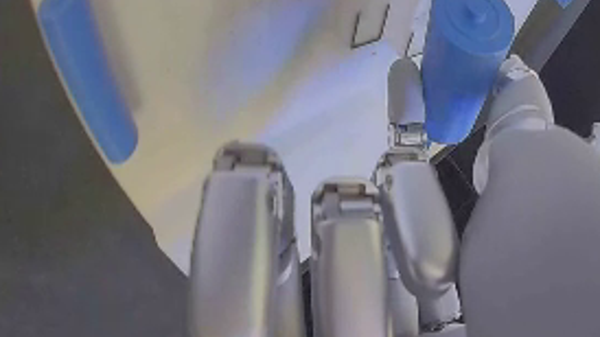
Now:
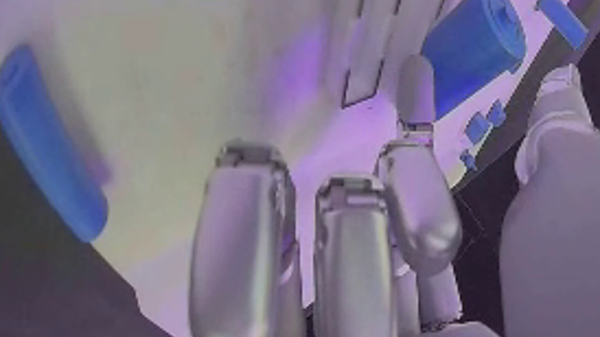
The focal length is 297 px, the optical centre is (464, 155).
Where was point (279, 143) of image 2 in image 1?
[292, 81]
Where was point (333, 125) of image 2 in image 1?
[343, 65]
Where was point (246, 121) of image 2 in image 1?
[265, 57]
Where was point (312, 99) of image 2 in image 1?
[325, 39]
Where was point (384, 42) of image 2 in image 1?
out of view
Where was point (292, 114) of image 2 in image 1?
[305, 54]
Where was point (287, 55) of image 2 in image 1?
out of view
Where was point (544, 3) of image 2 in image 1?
out of view
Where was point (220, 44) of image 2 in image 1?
out of view
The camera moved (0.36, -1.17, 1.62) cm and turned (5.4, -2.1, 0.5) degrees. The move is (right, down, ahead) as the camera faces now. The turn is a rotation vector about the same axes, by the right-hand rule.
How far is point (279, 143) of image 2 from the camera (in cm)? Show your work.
Match in image 1: (292, 81)
Lens distortion: too large to triangulate
Depth by eye ≈ 11.8 cm
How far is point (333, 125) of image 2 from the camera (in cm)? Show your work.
Match in image 1: (343, 65)
Lens distortion: too large to triangulate
Depth by eye ≈ 14.5 cm
